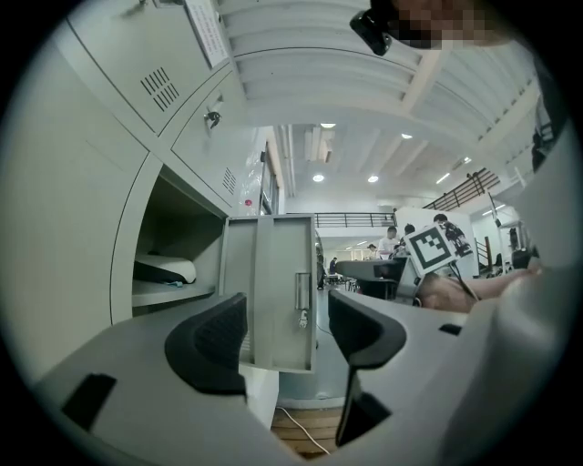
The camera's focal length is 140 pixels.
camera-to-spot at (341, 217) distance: 6.80 m
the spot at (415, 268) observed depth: 0.15 m
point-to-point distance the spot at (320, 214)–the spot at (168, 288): 6.94 m
